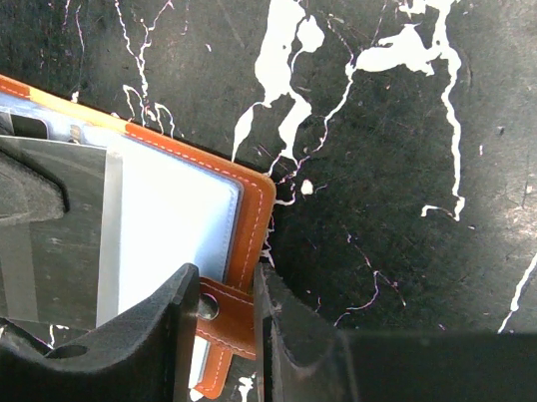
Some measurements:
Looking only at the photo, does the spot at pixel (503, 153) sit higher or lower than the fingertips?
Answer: In the photo, the spot at pixel (503, 153) appears higher than the fingertips.
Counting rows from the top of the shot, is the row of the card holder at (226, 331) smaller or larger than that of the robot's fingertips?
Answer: The row number is larger for the card holder at (226, 331).
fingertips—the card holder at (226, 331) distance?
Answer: 2.1 centimetres away.
